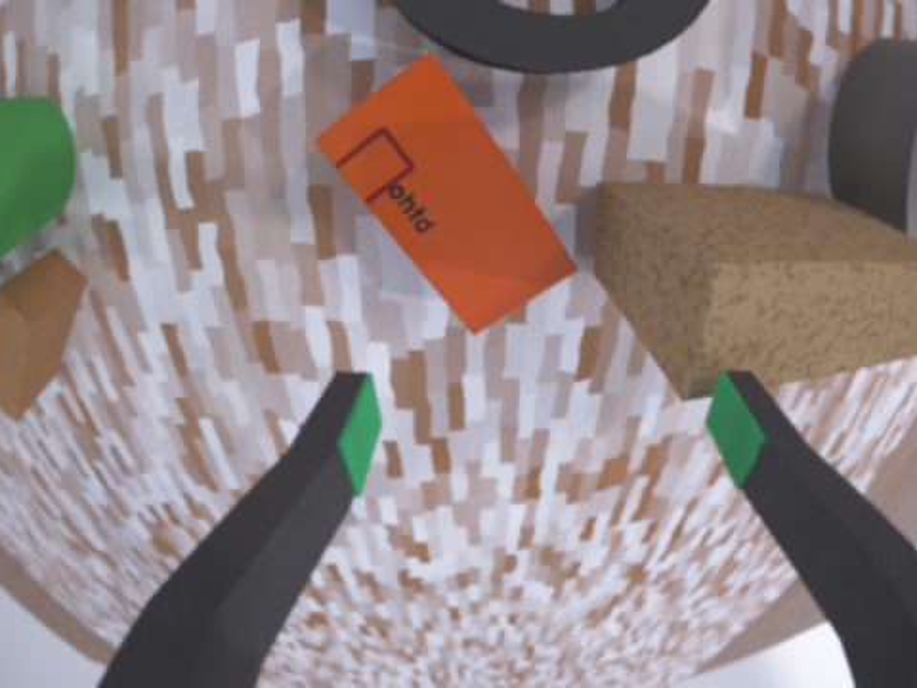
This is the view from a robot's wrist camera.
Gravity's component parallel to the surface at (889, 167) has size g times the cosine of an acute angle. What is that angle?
~0 deg
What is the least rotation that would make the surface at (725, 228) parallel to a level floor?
~90 deg
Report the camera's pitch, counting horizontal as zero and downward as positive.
~58 deg
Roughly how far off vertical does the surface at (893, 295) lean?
~90 deg
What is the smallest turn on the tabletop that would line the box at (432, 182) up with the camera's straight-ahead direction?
~32 deg
